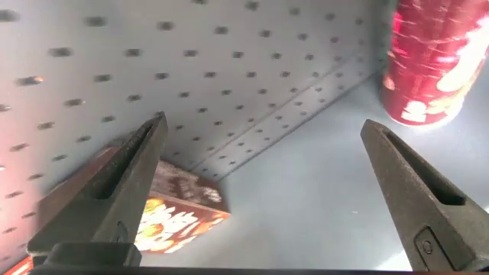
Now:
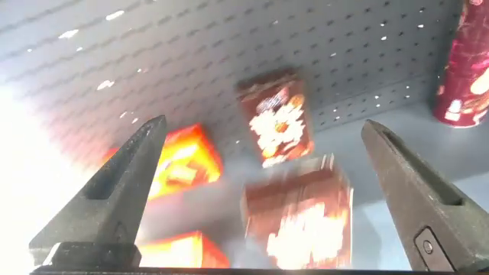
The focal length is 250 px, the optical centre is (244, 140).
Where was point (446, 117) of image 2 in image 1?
[405, 117]
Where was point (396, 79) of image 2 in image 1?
[317, 74]
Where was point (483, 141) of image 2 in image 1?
[463, 146]
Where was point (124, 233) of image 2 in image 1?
on the gripper
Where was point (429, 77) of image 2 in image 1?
[367, 52]
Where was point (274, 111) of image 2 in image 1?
hidden
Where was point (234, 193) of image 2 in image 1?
out of view
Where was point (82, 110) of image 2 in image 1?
out of view
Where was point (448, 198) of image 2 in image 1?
on the gripper
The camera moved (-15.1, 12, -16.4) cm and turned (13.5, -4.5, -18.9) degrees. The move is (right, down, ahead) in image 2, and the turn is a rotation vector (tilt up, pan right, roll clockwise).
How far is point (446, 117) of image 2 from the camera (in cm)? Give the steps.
Match in image 1: (405, 117)
Lens distortion: small
Without the rotation = (405, 117) rotated by (-13.5, 4.5, 18.9) degrees = (429, 238)
Disparity in y = 238 - 117 = 121 px
Pixels from centre = 238 - 140 = 98 px
Depth = (focal length · move down - pixels from centre · move ahead) / disparity = (250 · 12 - 98 · (-16.4)) / 121 = (3000 - (-1607.2)) / 121 = 4607.2 / 121 = 38.1 cm
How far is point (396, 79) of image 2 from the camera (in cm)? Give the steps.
Match in image 1: (317, 74)
Lens distortion: small
Without the rotation = (317, 74) rotated by (-13.5, 4.5, 18.9) degrees = (345, 163)
Disparity in y = 163 - 79 = 84 px
Pixels from centre = 163 - 140 = 23 px
Depth = (focal length · move down - pixels from centre · move ahead) / disparity = (250 · 12 - 23 · (-16.4)) / 84 = (3000 - (-377.2)) / 84 = 3377.2 / 84 = 40.2 cm
